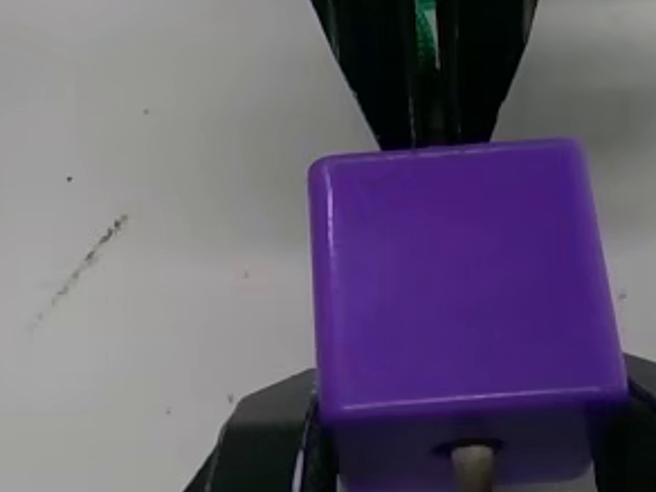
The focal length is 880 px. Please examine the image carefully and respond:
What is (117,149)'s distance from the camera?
0.419 feet

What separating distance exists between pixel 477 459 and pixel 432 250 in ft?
0.070

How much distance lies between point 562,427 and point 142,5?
95 millimetres

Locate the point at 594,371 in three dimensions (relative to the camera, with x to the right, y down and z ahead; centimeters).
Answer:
(2.4, 1.1, 7.7)

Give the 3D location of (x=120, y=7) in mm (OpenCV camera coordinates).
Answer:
(-32, -36, 140)

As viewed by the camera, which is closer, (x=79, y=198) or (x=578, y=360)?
(x=578, y=360)

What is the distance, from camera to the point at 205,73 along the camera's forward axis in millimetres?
134

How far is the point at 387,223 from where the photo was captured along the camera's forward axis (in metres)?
0.087

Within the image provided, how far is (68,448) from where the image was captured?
10.8cm

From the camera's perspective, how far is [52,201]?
4.89 inches

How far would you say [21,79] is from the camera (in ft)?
0.440

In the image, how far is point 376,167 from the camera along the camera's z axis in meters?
0.090

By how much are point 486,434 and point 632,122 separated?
0.211ft

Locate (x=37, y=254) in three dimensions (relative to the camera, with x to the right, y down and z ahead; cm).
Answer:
(-3.9, 0.1, 12.0)

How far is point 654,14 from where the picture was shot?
0.448 ft

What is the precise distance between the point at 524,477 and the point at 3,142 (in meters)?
0.086

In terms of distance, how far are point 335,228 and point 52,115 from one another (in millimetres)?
62

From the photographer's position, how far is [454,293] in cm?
8.2

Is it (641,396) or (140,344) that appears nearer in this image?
(641,396)

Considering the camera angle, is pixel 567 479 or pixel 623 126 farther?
pixel 623 126

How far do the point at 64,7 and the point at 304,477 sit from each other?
9.6 cm
